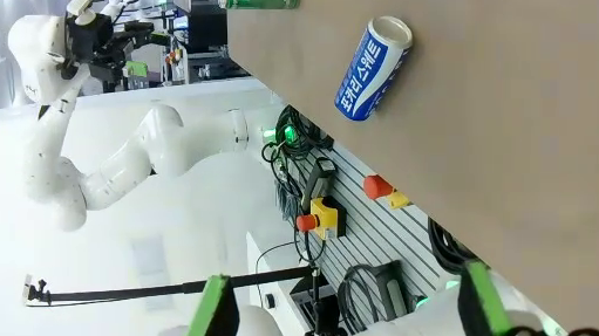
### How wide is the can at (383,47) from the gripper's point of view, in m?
0.051

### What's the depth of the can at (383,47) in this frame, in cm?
43.3

